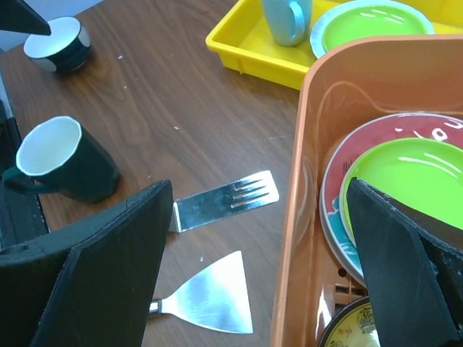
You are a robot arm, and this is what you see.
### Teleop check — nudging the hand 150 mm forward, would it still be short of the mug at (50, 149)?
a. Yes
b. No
a. Yes

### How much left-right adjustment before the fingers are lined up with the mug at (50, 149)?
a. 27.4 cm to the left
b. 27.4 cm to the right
a. 27.4 cm to the left

